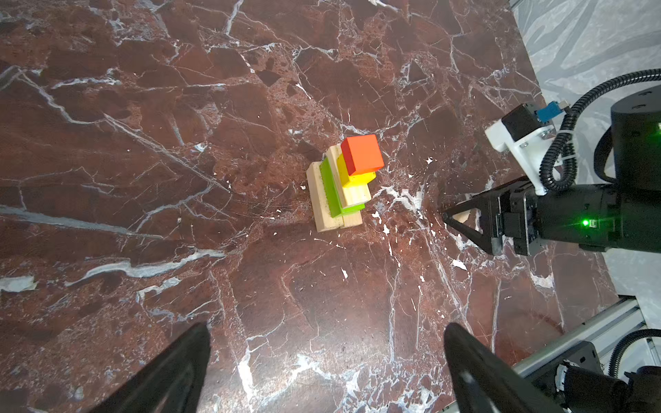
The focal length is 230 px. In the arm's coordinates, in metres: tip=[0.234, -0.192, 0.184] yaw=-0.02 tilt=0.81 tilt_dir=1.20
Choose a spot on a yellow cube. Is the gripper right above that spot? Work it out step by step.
Yellow cube: at (359, 179)
Where the gripper would land: (271, 300)
Offset right in the image ≈ 0.063 m
Offset up in the image ≈ 0.105 m
Image right, in the arm's axes = (cos(yaw), sin(yaw)) = (cos(-0.02), sin(-0.02)) = (1.000, -0.020)
Image up, in the arm's axes = (-sin(yaw), cos(yaw)) = (0.020, 1.000)
Move = offset right × image right + offset up × image up = 0.063 × (1.000, -0.020) + 0.105 × (0.020, 1.000) = (0.065, 0.104) m
Goal = tip + move = (0.234, -0.192) + (0.065, 0.104) = (0.299, -0.088) m
Distance to move = √(0.065² + 0.104²) = 0.123 m
Lined up (within 0.02 m)? 0.123 ≥ 0.02, so no
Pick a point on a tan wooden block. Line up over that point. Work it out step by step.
Tan wooden block: at (327, 222)
Where the gripper would land: (271, 300)
Offset right in the image ≈ 0.053 m
Offset up in the image ≈ 0.078 m
Image right, in the arm's axes = (cos(yaw), sin(yaw)) = (cos(-0.02), sin(-0.02)) = (1.000, -0.020)
Image up, in the arm's axes = (-sin(yaw), cos(yaw)) = (0.020, 1.000)
Move = offset right × image right + offset up × image up = 0.053 × (1.000, -0.020) + 0.078 × (0.020, 1.000) = (0.055, 0.077) m
Goal = tip + move = (0.234, -0.192) + (0.055, 0.077) = (0.289, -0.115) m
Distance to move = √(0.055² + 0.077²) = 0.095 m
Lined up already (within 0.02 m)? 0.095 ≥ 0.02, so no
